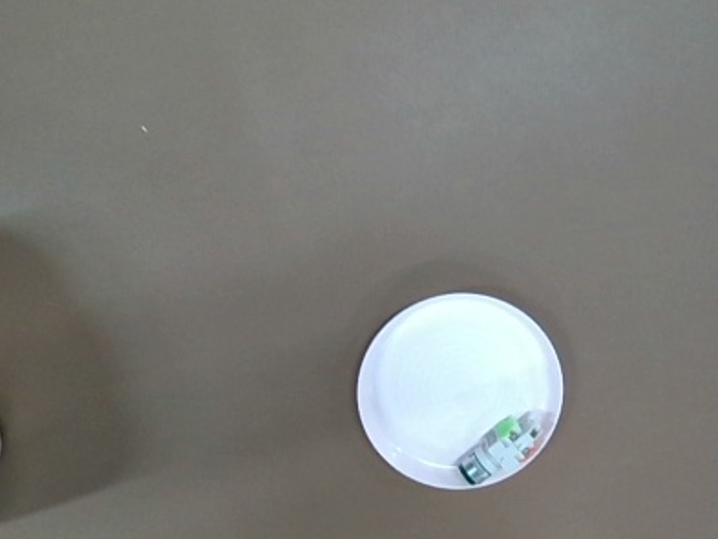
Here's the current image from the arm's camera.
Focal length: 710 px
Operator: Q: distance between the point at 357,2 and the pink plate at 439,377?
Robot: 32.1 cm.
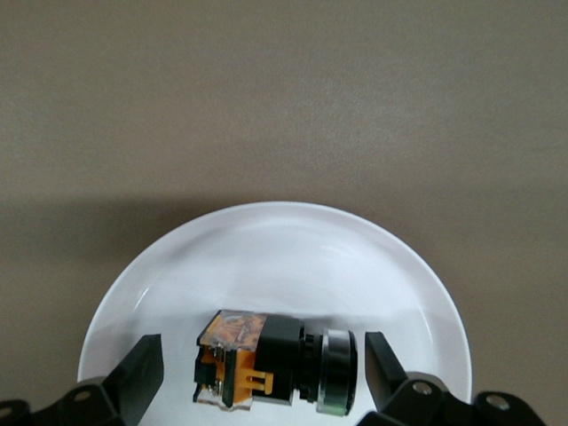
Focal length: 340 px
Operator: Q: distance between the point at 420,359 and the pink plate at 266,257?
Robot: 9.5 cm.
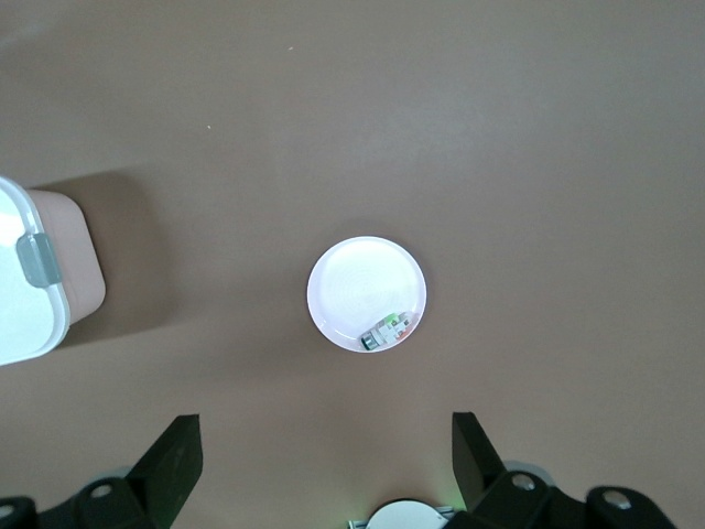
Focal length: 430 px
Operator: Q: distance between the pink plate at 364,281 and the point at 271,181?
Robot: 21.0 cm.
